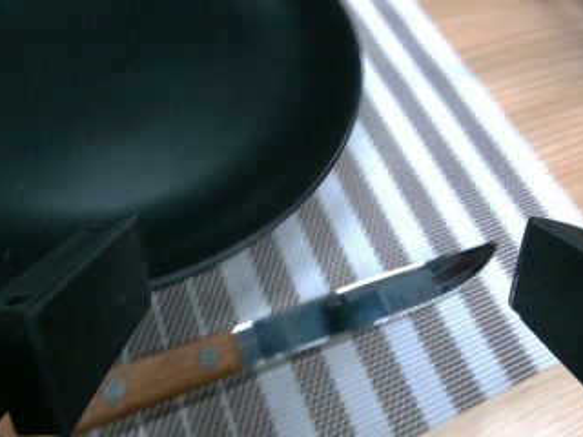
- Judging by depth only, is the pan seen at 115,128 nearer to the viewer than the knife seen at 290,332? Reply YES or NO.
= NO.
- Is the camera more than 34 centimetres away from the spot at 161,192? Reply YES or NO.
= NO.
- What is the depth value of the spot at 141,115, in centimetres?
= 16.3
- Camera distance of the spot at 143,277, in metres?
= 0.086
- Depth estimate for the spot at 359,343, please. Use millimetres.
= 136
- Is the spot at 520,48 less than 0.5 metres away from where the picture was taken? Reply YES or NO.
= YES.
